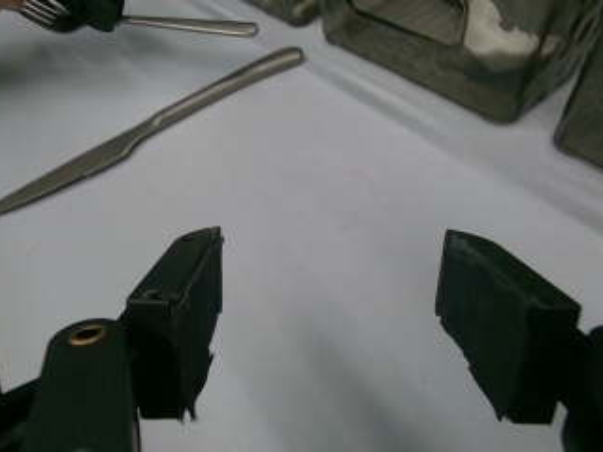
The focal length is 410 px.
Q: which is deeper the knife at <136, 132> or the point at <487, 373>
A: The knife at <136, 132>, it's more distant.
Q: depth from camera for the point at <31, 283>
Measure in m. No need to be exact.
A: I'd say 0.20 metres.
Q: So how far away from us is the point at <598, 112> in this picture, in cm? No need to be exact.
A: It's roughly 18 centimetres from the lens.
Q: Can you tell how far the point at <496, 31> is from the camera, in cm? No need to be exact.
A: 19 centimetres from the camera.
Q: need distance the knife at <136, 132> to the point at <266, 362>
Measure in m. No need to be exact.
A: ~0.17 metres
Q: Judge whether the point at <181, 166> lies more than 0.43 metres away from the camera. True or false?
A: False
